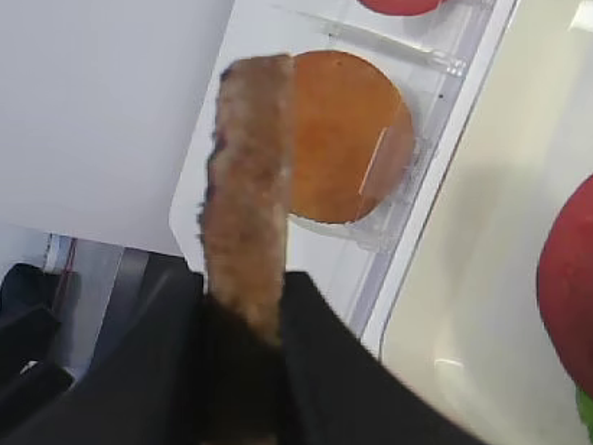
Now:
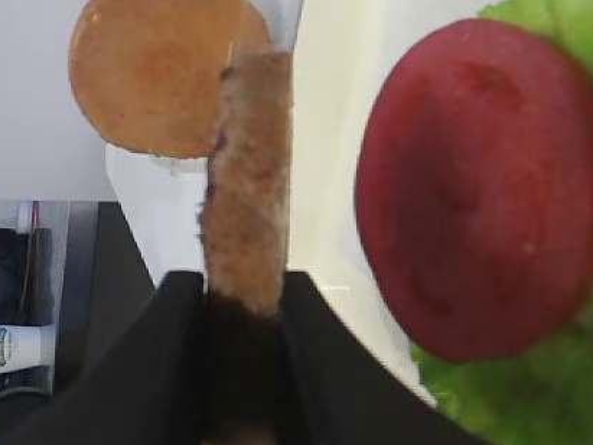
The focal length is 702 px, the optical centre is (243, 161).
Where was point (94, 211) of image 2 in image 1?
[143, 262]
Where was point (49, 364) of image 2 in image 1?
hidden
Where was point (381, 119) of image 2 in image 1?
[574, 216]
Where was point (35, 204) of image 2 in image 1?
[73, 243]
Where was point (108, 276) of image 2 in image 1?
hidden
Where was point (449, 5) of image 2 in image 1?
out of view
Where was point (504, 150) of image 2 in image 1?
out of view
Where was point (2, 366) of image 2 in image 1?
hidden
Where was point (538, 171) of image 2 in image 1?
out of view
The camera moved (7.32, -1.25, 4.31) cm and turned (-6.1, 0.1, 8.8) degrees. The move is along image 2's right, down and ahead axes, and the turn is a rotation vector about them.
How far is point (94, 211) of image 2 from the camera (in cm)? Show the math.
Match in image 1: (143, 262)
Lens distortion: small
Without the rotation = (143, 262) rotated by (6.1, -0.1, -8.8) degrees = (154, 201)
Parallax in x = 154 - 94 = 60 px
Pixels from centre = 154 - 243 = -89 px
Depth = (focal length × move right - pixels from centre × move ahead) / parallax = (702 × 7.32 - (-89) × 4.31) / 60 = (5138.64 - (-383.59)) / 60 = 5522.23 / 60 = 92.0 cm
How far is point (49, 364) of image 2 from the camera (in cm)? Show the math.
Match in image 1: hidden, so can't triangulate
Depth by eye ≈ 100.2 cm
